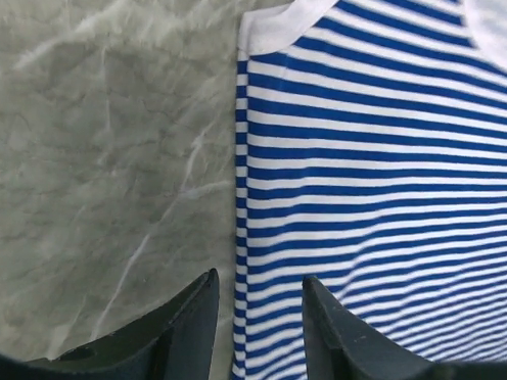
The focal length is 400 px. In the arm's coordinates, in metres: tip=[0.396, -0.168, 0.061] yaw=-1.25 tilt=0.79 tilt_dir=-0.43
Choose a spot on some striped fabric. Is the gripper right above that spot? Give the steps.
Striped fabric: pixel (421, 165)
Where the gripper would land: (206, 246)
Error right in the image ≈ 0.142 m
Error up in the image ≈ 0.025 m
Image right, in the arm's axes = (cos(yaw), sin(yaw)) = (cos(-1.25), sin(-1.25)) = (0.315, -0.949)
Image up, in the arm's axes = (-sin(yaw), cos(yaw)) = (0.949, 0.315)
Move = error right * image right + error up * image up = 0.142 * (0.315, -0.949) + 0.025 * (0.949, 0.315) = (0.068, -0.127) m
Target = tip + move = (0.396, -0.168) + (0.068, -0.127) = (0.464, -0.295) m
Length of the move = sqrt(0.068^2 + (-0.127)^2) = 0.144 m
Lined up (within 0.02 m)? 0.144 >= 0.02, so no
